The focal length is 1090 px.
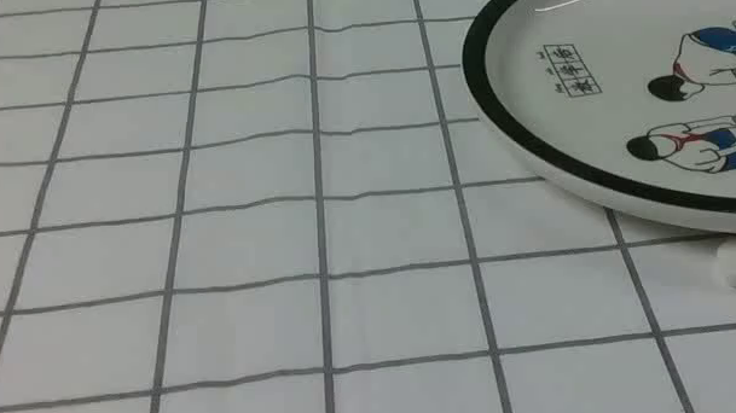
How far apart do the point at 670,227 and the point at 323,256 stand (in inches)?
4.34

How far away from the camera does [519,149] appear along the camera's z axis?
0.344m

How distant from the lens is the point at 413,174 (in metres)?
0.375

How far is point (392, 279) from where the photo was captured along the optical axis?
0.333 metres

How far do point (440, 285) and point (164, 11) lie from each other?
219 mm

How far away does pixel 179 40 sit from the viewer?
0.463 metres

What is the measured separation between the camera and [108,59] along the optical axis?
45.5 centimetres

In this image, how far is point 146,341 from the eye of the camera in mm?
322

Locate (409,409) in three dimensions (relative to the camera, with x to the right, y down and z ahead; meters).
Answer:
(0.011, 0.054, 0.292)

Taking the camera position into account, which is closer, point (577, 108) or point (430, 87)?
point (577, 108)

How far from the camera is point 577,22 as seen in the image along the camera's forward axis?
1.421ft

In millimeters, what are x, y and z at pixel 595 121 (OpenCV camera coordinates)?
(81, -30, 383)

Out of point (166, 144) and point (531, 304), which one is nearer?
point (531, 304)

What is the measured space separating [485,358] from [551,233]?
0.190 feet

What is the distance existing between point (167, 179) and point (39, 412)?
0.345 feet

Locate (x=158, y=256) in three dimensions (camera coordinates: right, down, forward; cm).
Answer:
(-6.6, 1.6, 35.3)

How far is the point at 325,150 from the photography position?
1.282ft

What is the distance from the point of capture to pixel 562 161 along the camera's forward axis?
33.5 centimetres

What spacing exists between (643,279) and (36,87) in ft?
0.830

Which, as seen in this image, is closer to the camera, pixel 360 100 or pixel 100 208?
pixel 100 208

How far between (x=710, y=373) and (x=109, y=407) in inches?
6.41

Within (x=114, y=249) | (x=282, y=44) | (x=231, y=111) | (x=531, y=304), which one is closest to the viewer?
(x=531, y=304)

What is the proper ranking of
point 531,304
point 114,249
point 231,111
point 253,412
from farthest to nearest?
point 231,111
point 114,249
point 531,304
point 253,412
